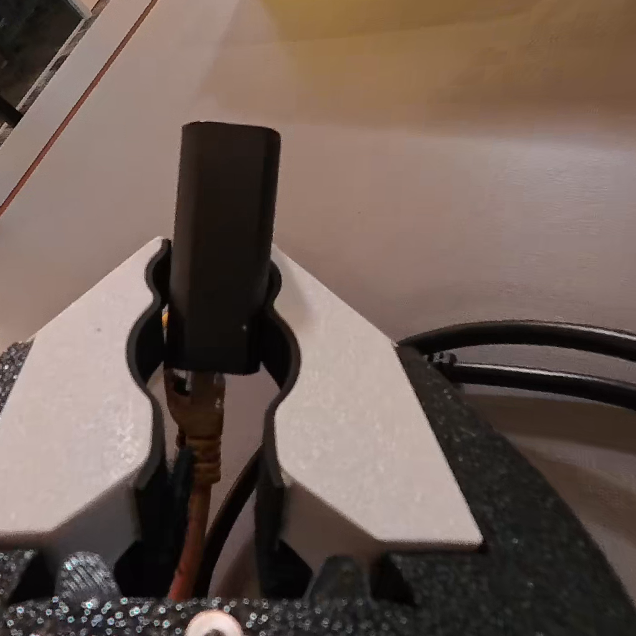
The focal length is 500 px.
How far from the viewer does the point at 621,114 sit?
17.5 cm

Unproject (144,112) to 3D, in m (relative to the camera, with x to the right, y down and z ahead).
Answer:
(-0.137, -0.162, 0.365)

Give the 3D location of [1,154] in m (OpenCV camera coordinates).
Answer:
(-0.385, -0.200, 0.533)

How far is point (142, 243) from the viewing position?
27.4 cm

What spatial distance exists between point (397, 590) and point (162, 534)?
0.043m

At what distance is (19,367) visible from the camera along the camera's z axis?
0.261 ft

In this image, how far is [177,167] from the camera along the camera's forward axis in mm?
297

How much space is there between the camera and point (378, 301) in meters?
0.181

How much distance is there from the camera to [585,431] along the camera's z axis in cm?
13.7

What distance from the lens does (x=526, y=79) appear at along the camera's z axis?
199 mm

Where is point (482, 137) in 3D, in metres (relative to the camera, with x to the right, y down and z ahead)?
(0.056, -0.066, 0.195)

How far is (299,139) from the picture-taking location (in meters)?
0.249

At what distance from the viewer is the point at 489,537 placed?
71 millimetres
